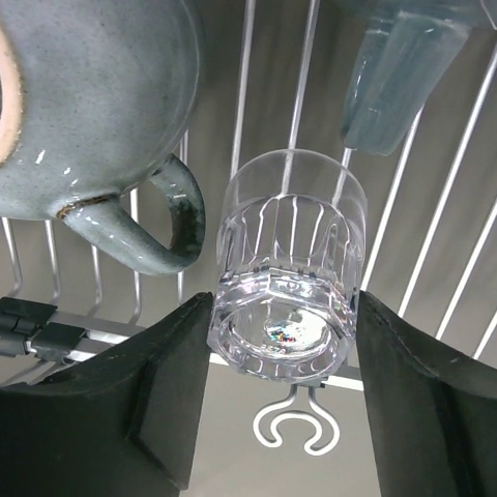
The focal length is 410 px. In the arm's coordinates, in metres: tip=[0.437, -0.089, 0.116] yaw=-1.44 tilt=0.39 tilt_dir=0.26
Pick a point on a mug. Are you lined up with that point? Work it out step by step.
Mug: pixel (74, 92)
Where the gripper would land: (283, 301)
Gap right in the image ≈ -0.044 m
Gap up in the image ≈ 0.076 m
Image right, in the arm's axes = (cos(yaw), sin(yaw)) = (cos(-1.44), sin(-1.44)) = (0.130, -0.991)
Image up, in the arm's axes = (-sin(yaw), cos(yaw)) = (0.991, 0.130)
Move = gap right × image right + gap up × image up = -0.044 × (0.130, -0.991) + 0.076 × (0.991, 0.130) = (0.070, 0.053) m
Goal = tip + move = (0.437, -0.089) + (0.070, 0.053) = (0.507, -0.036) m
Distance to move = √(0.070² + 0.053²) = 0.088 m
Lined up (within 0.02 m)? 0.088 ≥ 0.02, so no
